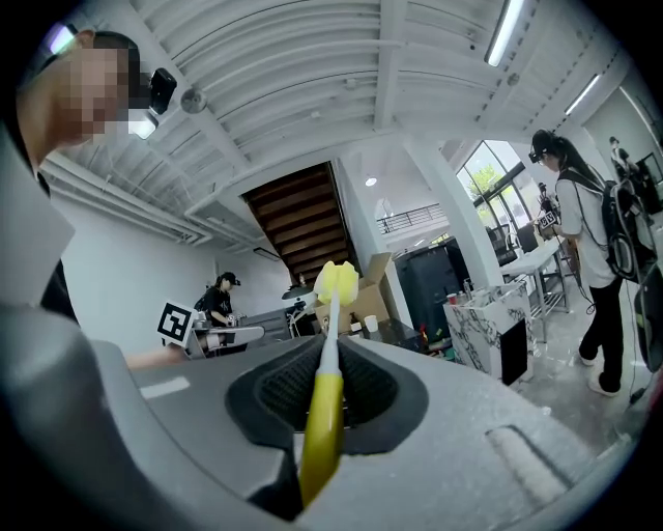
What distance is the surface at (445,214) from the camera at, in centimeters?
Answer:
Around 136.9cm.
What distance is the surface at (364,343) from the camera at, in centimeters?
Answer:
Around 9.2cm.
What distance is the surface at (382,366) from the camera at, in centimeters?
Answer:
Around 6.2cm.
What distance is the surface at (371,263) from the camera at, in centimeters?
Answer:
Around 155.9cm.
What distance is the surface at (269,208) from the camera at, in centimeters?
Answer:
Around 213.6cm.
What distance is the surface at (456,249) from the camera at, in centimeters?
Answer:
Around 146.9cm.
